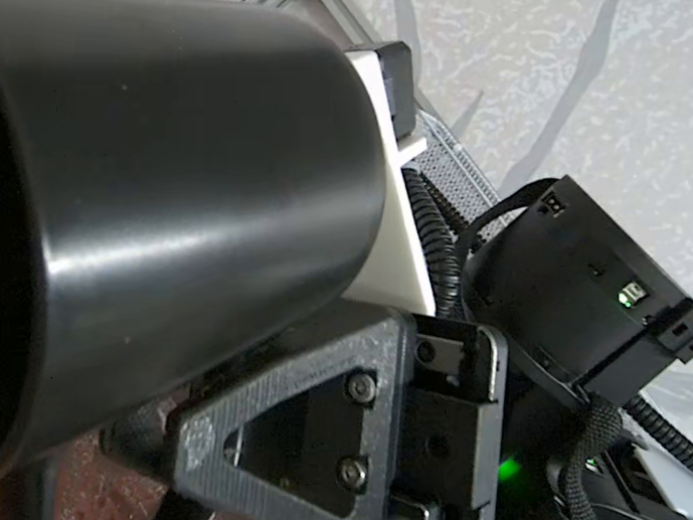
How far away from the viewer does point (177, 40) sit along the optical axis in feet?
0.36

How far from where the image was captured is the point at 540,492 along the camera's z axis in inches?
11.51

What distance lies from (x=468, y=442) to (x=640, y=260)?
0.318ft

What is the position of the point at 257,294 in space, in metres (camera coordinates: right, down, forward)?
(-0.017, 0.006, 0.125)

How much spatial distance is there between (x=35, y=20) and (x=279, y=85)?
49 millimetres

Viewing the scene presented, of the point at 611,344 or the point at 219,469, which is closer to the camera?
the point at 219,469

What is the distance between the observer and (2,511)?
0.398ft

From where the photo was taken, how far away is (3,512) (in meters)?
0.12

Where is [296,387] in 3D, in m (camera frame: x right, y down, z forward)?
(-0.015, 0.030, 0.178)

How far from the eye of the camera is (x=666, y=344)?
278mm

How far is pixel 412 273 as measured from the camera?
200 millimetres

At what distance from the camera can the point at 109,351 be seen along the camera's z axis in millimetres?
98

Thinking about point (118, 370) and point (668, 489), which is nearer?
point (118, 370)

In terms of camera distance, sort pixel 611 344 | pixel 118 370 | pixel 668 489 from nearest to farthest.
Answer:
pixel 118 370
pixel 611 344
pixel 668 489

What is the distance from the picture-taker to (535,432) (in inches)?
11.51

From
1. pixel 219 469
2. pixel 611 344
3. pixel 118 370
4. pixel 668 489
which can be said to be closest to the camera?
pixel 118 370

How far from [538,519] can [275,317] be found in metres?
0.19

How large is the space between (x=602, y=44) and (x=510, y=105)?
11.0 centimetres

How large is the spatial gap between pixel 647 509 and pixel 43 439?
27.9cm

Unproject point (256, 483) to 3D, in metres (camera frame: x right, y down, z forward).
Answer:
(-0.024, 0.050, 0.172)

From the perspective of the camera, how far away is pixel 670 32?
31.11 inches
